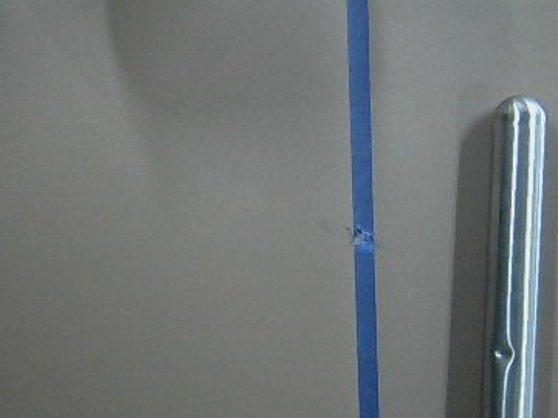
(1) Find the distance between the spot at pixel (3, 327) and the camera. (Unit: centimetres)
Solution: 34.6 cm
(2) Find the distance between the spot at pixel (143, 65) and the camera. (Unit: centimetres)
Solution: 33.4 cm
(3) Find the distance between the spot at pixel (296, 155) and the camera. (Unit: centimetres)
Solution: 34.3 cm
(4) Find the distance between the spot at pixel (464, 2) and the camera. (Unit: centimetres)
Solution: 33.8 cm
